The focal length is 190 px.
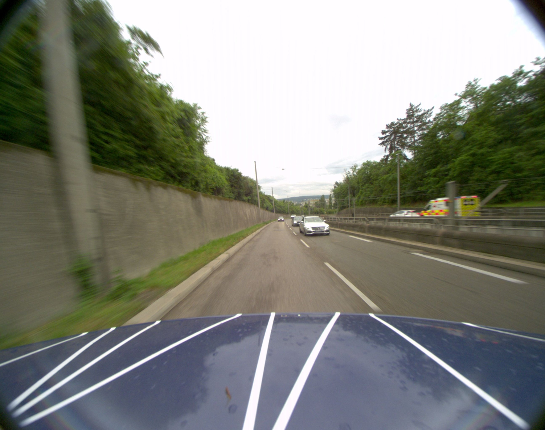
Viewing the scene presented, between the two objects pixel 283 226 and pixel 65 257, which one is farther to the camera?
pixel 283 226

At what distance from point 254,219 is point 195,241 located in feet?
63.7

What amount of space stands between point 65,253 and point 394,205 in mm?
44989

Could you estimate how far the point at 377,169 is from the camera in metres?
55.8

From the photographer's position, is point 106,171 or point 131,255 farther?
point 106,171

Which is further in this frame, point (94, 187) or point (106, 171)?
point (106, 171)

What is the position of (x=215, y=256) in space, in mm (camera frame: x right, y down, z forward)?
(-2105, 1415, 6950)

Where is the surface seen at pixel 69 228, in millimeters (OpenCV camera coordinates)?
(-3431, 197, 3221)

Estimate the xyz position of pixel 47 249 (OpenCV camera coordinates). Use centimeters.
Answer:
(-342, 49, 290)

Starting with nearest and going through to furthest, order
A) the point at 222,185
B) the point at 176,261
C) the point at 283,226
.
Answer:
the point at 176,261 < the point at 222,185 < the point at 283,226

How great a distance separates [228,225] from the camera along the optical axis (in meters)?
13.3

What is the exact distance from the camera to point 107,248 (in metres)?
3.90

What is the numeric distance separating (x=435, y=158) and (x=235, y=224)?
110ft

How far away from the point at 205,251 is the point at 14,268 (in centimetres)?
547

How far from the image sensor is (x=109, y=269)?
12.7 feet

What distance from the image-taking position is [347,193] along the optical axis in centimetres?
7994

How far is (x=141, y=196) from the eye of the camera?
514 centimetres

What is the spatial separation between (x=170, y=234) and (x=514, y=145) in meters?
38.8

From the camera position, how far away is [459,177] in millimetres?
25163

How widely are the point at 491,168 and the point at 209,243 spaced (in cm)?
3063

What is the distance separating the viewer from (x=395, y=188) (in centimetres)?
3945

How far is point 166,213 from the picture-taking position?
20.3ft

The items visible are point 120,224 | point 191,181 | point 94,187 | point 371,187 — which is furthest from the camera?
point 371,187
